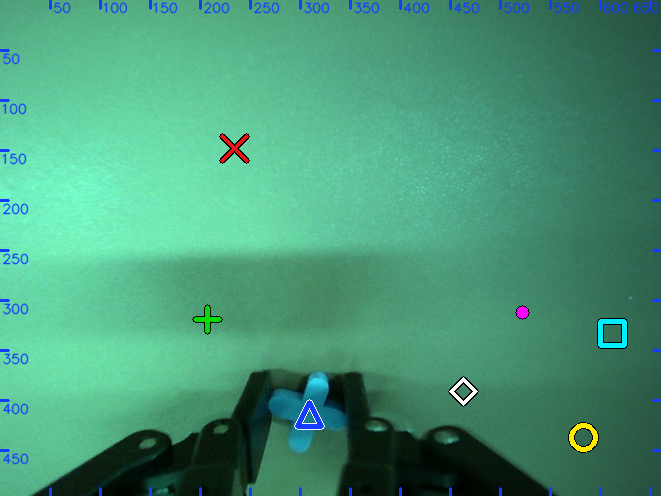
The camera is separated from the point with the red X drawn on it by 5.9 inches.
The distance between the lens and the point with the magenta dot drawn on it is 5.8 inches.
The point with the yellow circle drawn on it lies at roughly 5.9 inches from the camera.
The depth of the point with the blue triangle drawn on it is 5.7 inches.
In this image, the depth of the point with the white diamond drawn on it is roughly 5.9 inches.
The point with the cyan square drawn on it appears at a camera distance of 5.7 inches.
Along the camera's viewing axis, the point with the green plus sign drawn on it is 6.1 inches out.
